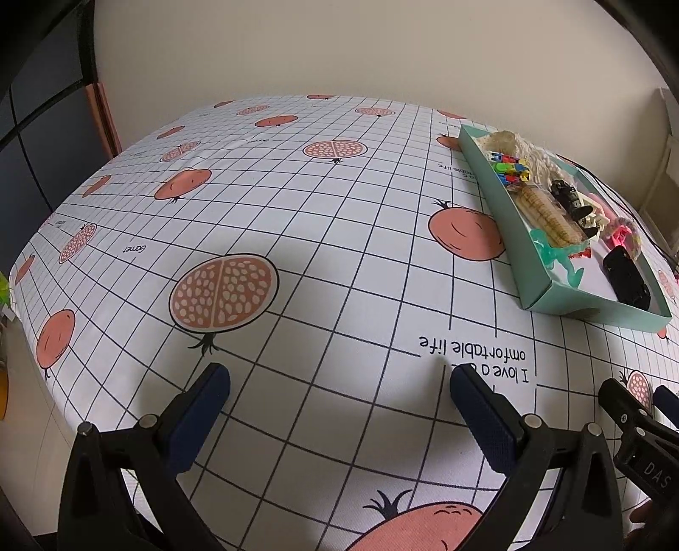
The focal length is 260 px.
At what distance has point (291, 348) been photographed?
126 mm

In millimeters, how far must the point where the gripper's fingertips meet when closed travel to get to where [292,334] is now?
24

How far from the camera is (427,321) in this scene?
0.438ft

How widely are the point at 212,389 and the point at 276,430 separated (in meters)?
0.034

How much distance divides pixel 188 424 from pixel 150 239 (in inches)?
7.41

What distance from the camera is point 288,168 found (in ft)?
0.778

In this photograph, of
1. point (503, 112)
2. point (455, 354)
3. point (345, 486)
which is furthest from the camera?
point (503, 112)

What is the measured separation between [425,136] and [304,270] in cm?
27.0

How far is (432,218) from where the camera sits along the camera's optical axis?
18.5cm

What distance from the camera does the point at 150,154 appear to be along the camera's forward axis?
0.340m

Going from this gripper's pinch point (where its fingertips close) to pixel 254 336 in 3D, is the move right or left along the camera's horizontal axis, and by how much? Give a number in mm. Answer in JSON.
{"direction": "left", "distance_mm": 43}

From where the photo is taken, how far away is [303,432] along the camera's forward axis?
10.1cm

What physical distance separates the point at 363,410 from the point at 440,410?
1.43 inches

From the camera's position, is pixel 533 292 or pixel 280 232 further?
pixel 280 232

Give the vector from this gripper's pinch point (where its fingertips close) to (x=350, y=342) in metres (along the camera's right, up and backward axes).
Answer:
(0.008, 0.006, 0.003)

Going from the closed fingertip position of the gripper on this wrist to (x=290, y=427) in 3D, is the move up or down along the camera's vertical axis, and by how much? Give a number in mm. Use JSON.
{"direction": "down", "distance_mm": 29}

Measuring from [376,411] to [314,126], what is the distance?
1.166ft

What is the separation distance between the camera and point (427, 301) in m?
0.141

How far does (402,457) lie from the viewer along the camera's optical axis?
0.304 ft

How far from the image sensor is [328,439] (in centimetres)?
10.0

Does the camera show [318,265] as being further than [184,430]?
Yes

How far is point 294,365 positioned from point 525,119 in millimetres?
674

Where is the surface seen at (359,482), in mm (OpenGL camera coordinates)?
(10, -84, -87)

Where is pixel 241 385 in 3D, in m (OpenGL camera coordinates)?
(-0.046, -0.049, -0.114)

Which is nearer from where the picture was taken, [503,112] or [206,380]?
[206,380]

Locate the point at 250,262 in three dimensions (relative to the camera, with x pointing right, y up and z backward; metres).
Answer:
(-0.055, 0.014, -0.161)

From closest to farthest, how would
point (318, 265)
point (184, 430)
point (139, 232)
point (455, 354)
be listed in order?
point (184, 430) → point (455, 354) → point (318, 265) → point (139, 232)
